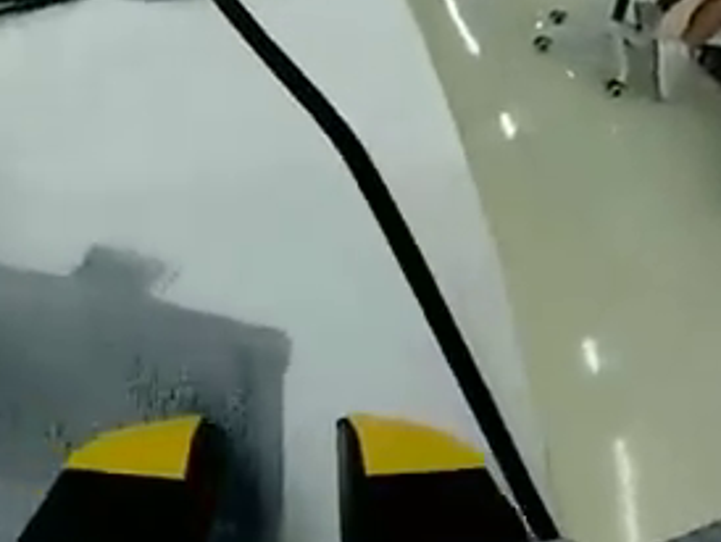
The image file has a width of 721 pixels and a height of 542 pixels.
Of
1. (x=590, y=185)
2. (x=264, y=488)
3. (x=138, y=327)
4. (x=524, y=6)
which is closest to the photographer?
(x=264, y=488)

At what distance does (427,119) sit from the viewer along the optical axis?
23.1 cm

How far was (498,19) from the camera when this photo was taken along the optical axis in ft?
6.643

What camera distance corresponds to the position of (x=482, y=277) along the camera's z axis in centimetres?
17.9

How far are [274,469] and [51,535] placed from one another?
0.218 ft

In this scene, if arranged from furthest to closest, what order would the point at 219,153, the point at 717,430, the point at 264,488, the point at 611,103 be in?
the point at 611,103 → the point at 717,430 → the point at 219,153 → the point at 264,488

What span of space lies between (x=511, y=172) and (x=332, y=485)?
1.408 meters

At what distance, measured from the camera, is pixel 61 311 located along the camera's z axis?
146 mm

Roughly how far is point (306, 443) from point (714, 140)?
6.739 ft

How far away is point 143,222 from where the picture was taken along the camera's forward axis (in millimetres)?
174

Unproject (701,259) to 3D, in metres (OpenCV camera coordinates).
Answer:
(0.920, 0.012, 1.305)

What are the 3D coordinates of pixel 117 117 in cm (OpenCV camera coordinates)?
(-10.0, -6.1, 20.6)

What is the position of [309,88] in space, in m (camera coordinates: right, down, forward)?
(-0.021, -0.074, 0.218)

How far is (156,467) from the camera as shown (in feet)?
0.297

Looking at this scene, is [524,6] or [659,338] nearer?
[659,338]

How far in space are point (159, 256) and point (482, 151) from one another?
1412mm

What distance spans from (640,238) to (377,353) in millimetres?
1388

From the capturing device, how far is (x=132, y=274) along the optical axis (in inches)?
6.31

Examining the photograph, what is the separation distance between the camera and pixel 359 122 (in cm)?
22.3

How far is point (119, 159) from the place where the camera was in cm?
19.1

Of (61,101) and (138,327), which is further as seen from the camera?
(61,101)

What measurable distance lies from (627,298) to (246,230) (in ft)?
4.040
